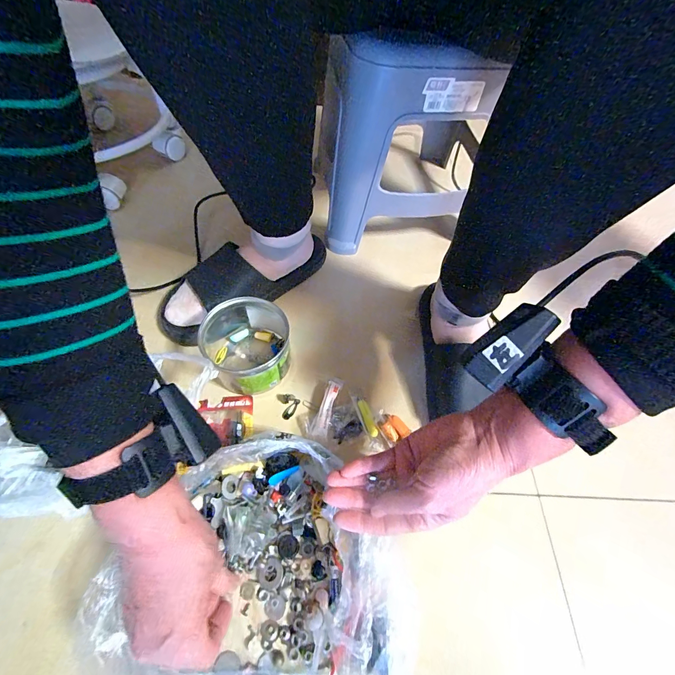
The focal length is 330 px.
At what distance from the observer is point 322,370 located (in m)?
0.446

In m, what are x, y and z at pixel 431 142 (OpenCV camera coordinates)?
(0.196, -0.405, 0.688)

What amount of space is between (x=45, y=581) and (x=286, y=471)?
0.247 metres

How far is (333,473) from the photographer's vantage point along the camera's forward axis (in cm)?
30.1

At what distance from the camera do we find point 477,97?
40.0 cm

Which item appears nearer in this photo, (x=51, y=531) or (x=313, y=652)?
(x=313, y=652)

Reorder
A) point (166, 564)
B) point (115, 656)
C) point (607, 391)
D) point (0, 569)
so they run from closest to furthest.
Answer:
point (607, 391) → point (166, 564) → point (115, 656) → point (0, 569)

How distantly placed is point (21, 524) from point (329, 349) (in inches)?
14.82

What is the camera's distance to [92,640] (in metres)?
0.253

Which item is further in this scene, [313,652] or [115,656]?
[313,652]

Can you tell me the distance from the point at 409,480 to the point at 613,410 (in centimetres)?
16.0

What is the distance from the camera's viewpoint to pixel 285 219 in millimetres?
396

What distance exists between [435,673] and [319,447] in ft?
0.904

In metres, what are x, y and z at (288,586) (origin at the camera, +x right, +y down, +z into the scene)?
(-0.047, 0.237, 0.315)

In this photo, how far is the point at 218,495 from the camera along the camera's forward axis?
1.131ft

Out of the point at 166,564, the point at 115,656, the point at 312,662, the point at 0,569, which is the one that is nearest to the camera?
the point at 166,564

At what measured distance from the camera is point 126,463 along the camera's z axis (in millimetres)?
209

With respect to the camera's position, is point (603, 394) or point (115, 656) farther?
point (115, 656)

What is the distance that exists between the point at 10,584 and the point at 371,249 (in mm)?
601

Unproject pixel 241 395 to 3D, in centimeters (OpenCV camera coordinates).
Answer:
(-12.0, 7.3, 41.6)

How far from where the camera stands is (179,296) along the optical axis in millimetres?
457

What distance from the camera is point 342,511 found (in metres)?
0.294

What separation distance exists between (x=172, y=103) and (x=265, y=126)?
0.091 m
